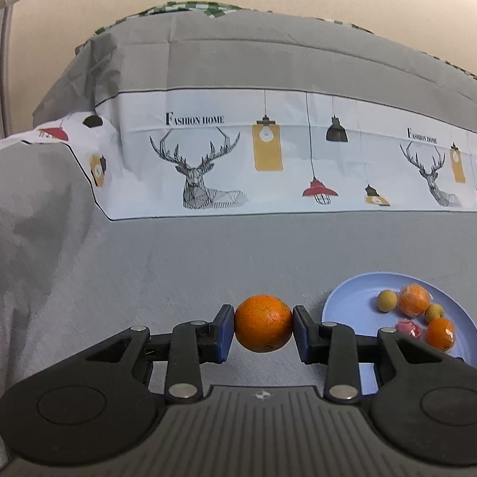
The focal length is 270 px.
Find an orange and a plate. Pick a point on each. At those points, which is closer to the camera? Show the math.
Orange: at (264, 321), depth ≈ 13.6 cm
Plate: at (349, 305), depth ≈ 30.3 cm
Comparison: 13.6 < 30.3
Closer to the camera: orange
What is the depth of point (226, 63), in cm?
50.9
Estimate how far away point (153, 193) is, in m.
0.502
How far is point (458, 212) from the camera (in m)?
0.604
